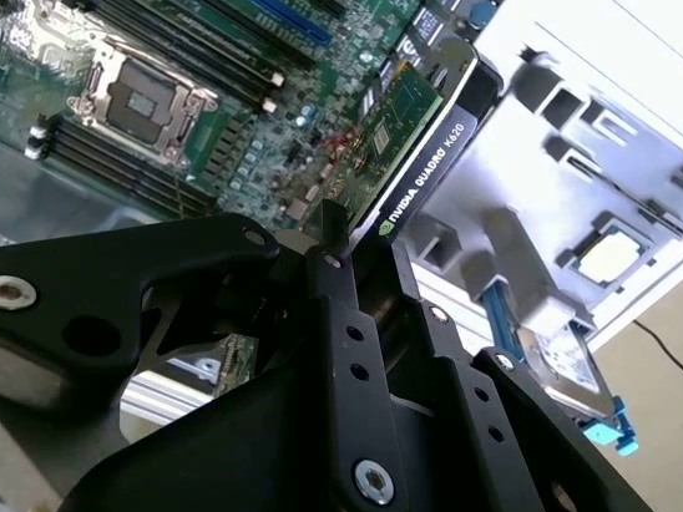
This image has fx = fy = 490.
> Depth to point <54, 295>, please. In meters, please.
Maybe 0.068 m.
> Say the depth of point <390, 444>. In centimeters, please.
Approximately 7.0 cm.
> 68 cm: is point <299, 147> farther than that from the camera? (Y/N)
N
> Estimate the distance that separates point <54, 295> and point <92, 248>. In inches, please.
Roughly 0.5 in in a straight line.
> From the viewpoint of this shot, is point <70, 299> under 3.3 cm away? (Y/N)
N
